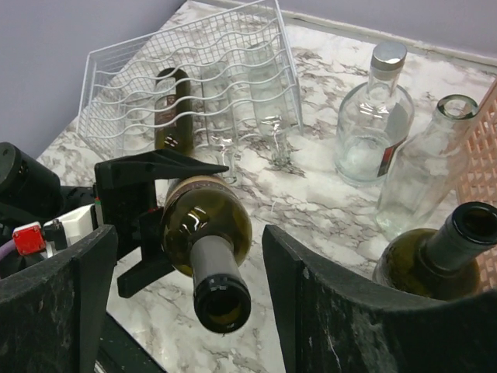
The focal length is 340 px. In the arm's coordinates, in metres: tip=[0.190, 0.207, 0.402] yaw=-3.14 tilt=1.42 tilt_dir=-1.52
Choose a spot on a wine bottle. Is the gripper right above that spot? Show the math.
Wine bottle: at (426, 266)
Spot straight below the gripper: (277, 339)
Offset right in the image ≈ 0.143 m
Offset up in the image ≈ 0.024 m
Image right, in the arm's axes = (cos(yaw), sin(yaw)) = (cos(-3.14), sin(-3.14)) = (-1.000, -0.002)
Image up, in the arm's axes = (-sin(yaw), cos(yaw)) = (0.002, -1.000)
Move = offset right × image right + offset up × image up = 0.143 × (-1.000, -0.002) + 0.024 × (0.002, -1.000) = (-0.143, -0.024) m
New position = tip + move = (0.190, 0.207) + (-0.143, -0.024) = (0.047, 0.183) m
Length of the move = √((-0.143)² + (-0.024)²) = 0.145 m
Lined up (within 0.02 m)? 0.145 ≥ 0.02, so no
